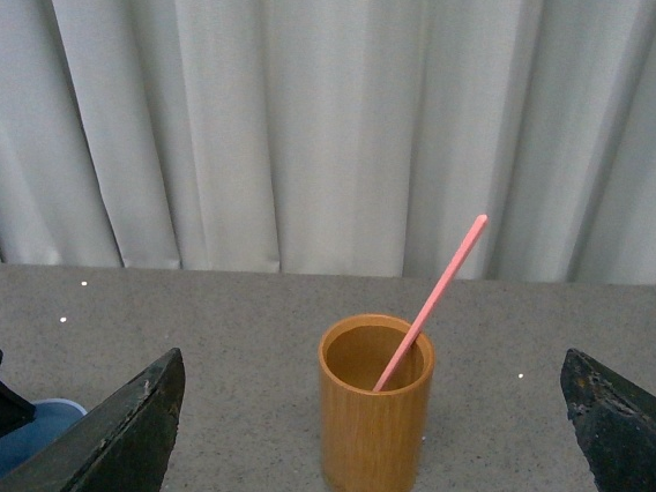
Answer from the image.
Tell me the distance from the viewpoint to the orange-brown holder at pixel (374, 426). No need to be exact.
30 cm.
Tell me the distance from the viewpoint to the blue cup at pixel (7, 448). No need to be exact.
31 cm.
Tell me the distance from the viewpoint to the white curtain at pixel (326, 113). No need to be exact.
54 cm.
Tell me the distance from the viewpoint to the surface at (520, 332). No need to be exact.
53 cm.
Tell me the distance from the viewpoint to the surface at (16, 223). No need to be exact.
64 cm.
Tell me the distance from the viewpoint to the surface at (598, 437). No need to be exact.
9 cm.
